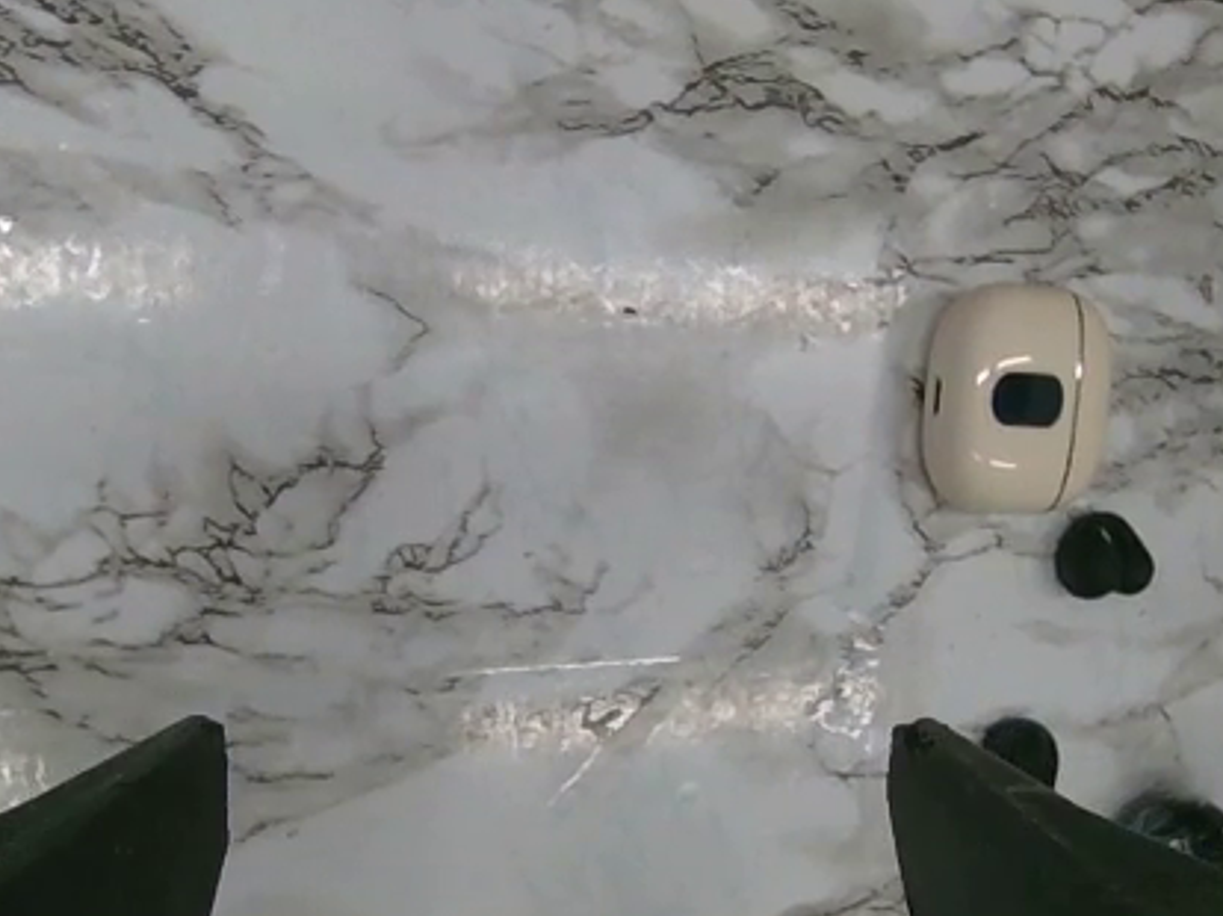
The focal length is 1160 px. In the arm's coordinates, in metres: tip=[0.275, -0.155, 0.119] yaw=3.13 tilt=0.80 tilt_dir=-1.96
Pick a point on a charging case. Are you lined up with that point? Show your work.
Charging case: pixel (1017, 403)
Going straight down, the gripper lands at: (404, 617)
Offset right in the picture ~ 0.134 m
Offset up in the picture ~ 0.046 m
Picture right, in the arm's axes = (cos(yaw), sin(yaw)) = (cos(3.13), sin(3.13)) = (-1.000, 0.012)
Picture up, in the arm's axes = (-sin(yaw), cos(yaw)) = (-0.012, -1.000)
Move = offset right * picture right + offset up * picture up = 0.134 * (-1.000, 0.012) + 0.046 * (-0.012, -1.000) = (-0.135, -0.044) m
Goal = tip + move = (0.275, -0.155) + (-0.135, -0.044) = (0.140, -0.199) m
Length of the move = sqrt((-0.135)**2 + (-0.044)**2) = 0.142 m
Lined up (within 0.02 m)? 0.142 >= 0.02, so no
